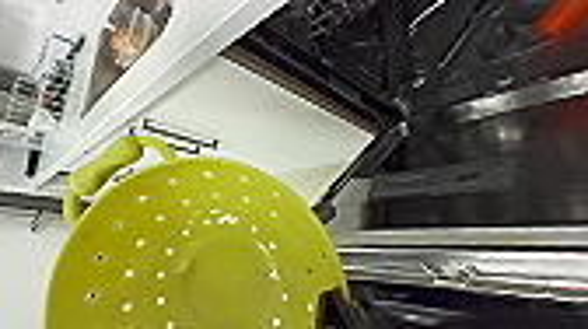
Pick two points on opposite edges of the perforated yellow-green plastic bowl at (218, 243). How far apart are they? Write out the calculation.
Actual size ≈ 13.3 cm
Opposite edges: (68, 243), (330, 243)
Size in the image = 330 − 68 = 262 px
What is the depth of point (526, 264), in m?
0.287
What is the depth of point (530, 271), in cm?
28.6
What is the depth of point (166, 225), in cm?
18.0
